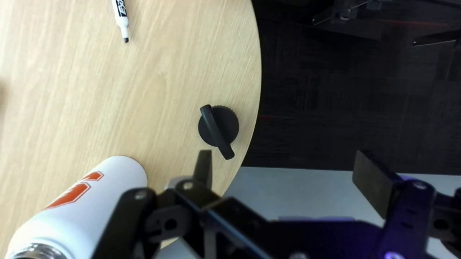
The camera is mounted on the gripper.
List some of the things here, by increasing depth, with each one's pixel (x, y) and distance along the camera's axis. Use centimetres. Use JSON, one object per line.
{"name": "white bottle", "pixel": [71, 226], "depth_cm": 28.1}
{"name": "black plastic knob", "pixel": [218, 126], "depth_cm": 39.4}

